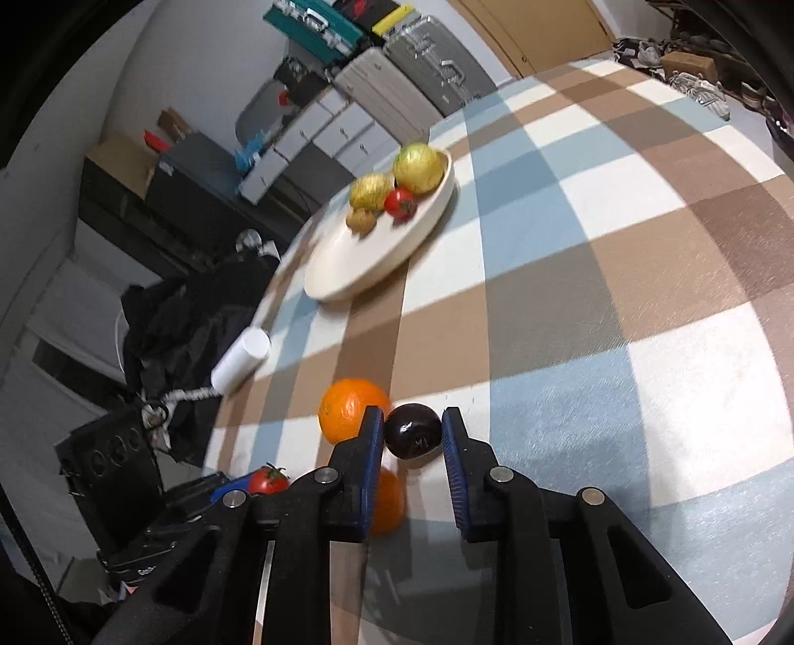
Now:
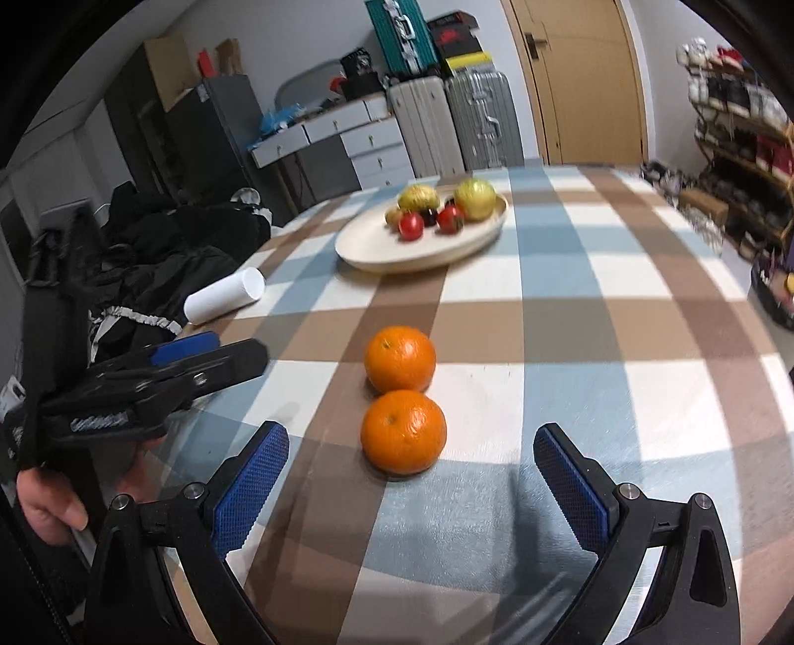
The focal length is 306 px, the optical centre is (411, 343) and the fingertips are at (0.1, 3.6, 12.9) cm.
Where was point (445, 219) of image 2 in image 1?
[391, 208]
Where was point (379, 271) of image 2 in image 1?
[343, 297]
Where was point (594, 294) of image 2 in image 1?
[576, 241]
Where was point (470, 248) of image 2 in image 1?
[424, 231]
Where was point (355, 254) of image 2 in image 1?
[317, 289]
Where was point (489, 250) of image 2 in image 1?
[447, 223]
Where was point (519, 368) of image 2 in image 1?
[484, 390]
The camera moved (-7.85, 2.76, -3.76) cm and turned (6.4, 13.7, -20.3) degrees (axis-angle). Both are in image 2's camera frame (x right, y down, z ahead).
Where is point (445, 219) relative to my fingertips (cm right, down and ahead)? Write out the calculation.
In image 1: (391, 208)
Lens distortion: small
With the camera's turn undone = (391, 208) rotated by (-6.4, -13.7, 20.3) degrees = (361, 232)
Parallax in x = 361 − 445 = -84 px
Pixels from centre = 361 − 411 = -50 px
Depth = (focal length × move right − pixels from centre × move ahead) / parallax = (306 × (-7.85) − (-50) × (-3.76)) / (-84) = (-2402.1 − 188) / (-84) = -2590.1 / (-84) = 30.8 cm
Right of the camera ≈ 3.7 cm
Down from the camera ≈ -13.3 cm
Offset = (right, down, depth) − fingertips = (3.7, -13.3, 30.8) − (0.1, 3.6, 12.9) = (3.6, -16.9, 17.9) cm
Is that point where the fingertips would close? no
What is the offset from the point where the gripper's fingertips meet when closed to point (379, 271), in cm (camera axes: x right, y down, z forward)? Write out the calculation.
In image 1: (343, 297)
Lens distortion: small
With the camera's turn undone = (343, 297) rotated by (-6.4, -13.7, 20.3) degrees = (280, 293)
Parallax in x = 280 − 379 = -99 px
Pixels from centre = 280 − 411 = -131 px
Depth = (focal length × move right − pixels from centre × move ahead) / parallax = (306 × (-7.85) − (-131) × (-3.76)) / (-99) = (-2402.1 − 492.56) / (-99) = -2894.66 / (-99) = 29.2 cm
Right of the camera = (x − centre x) × depth / focal length = (379 − 411) × 29.2 / 306 = -3.1 cm
Down from the camera = (y − centre y) × depth / focal length = (271 − 343) × 29.2 / 306 = -6.9 cm
Offset = (right, down, depth) − fingertips = (-3.1, -6.9, 29.2) − (0.1, 3.6, 12.9) = (-3.2, -10.5, 16.3) cm
Is that point where the fingertips would close? no
